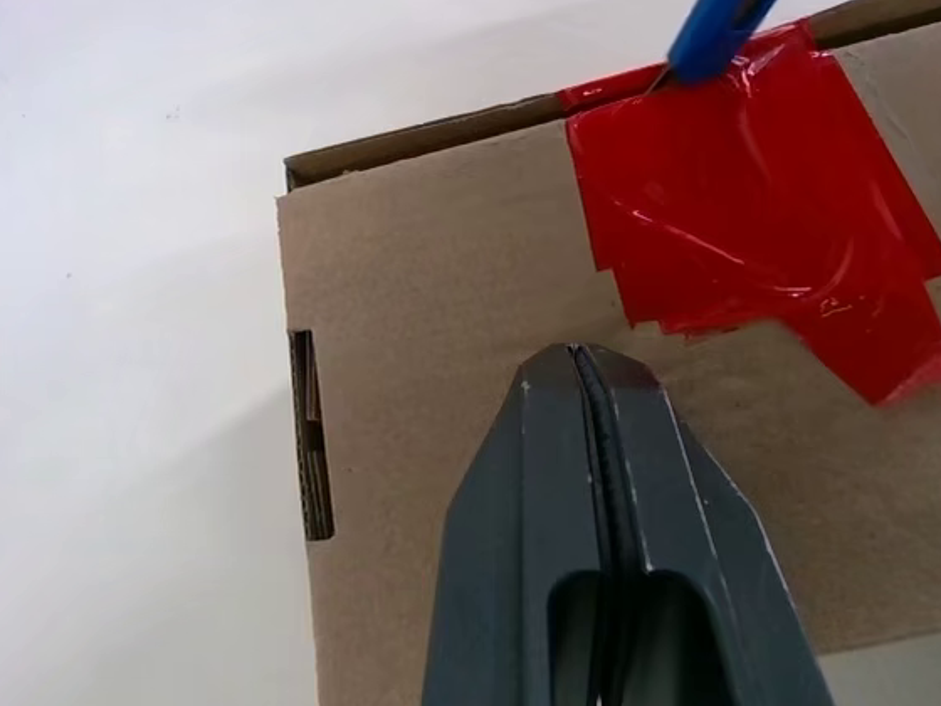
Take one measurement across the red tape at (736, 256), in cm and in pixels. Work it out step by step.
Physical span ≈ 4.9 cm
Endpoints: (624, 305), (906, 184)
Span in pixels = √((906 - 624)² + (305 - 184)²) = 307 px
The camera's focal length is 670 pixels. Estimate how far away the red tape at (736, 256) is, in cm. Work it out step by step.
Depth = focal length × physical span / span in pixels = 670 × 4.9 / 307 = 10.7 cm
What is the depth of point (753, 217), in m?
0.105
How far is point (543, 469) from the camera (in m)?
0.065
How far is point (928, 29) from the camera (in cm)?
11.2
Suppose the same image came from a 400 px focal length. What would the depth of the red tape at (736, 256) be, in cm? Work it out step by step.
Depth = focal length × physical span / span in pixels = 400 × 4.9 / 307 = 6.4 cm
